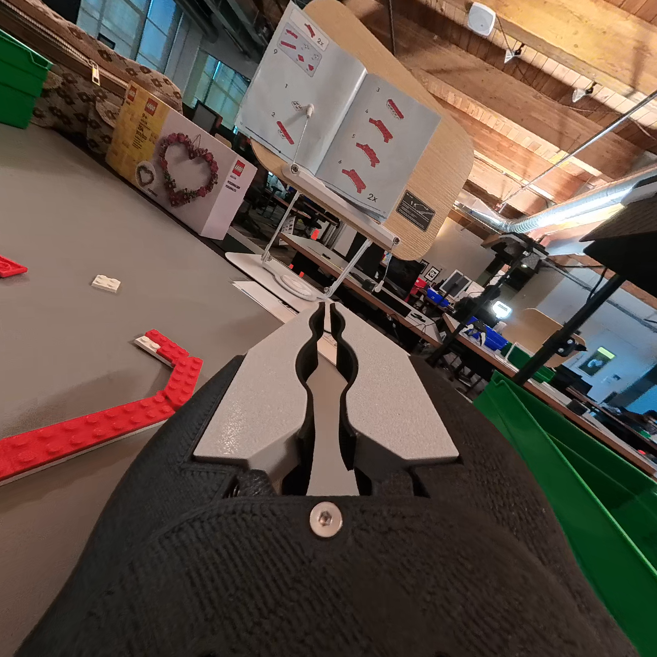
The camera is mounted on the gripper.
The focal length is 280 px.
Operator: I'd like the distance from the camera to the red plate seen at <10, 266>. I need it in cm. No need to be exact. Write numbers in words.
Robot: nineteen centimetres
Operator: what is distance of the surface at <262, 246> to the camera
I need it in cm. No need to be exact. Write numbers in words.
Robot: four hundred twelve centimetres
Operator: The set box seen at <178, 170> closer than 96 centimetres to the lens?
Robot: yes
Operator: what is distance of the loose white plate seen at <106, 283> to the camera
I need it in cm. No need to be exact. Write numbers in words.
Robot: twenty-three centimetres
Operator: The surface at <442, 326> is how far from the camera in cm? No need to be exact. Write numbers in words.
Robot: two hundred twenty-two centimetres
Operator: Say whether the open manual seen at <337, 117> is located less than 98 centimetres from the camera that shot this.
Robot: yes
